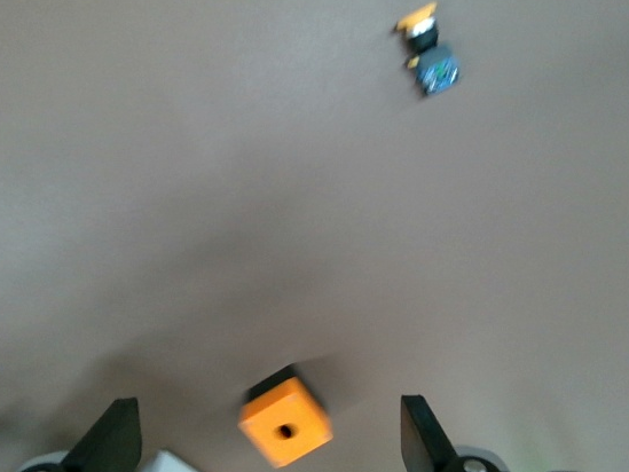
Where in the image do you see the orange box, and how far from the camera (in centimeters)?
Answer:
<284, 422>, 49.8 cm
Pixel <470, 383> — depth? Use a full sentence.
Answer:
Along the camera's viewing axis, pixel <470, 383> is 57.1 cm out.
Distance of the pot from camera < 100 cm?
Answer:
This photo doesn't show any pot.
